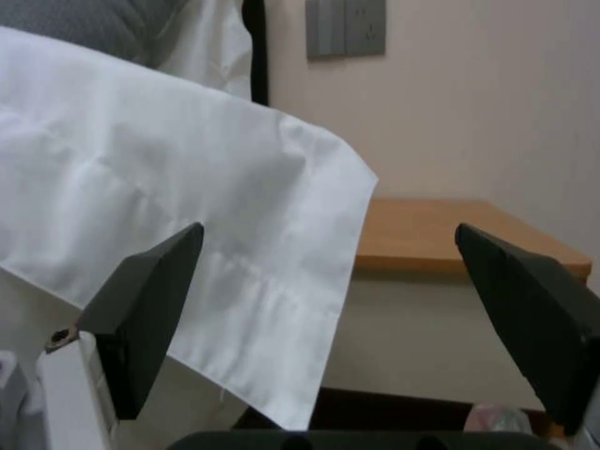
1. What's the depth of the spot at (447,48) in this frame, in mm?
638 mm
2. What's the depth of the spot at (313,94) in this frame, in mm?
695 mm
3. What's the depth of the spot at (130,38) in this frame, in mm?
397 mm
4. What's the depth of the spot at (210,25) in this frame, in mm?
540 mm
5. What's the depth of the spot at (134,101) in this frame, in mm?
147 mm
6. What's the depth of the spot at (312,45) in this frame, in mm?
672 mm
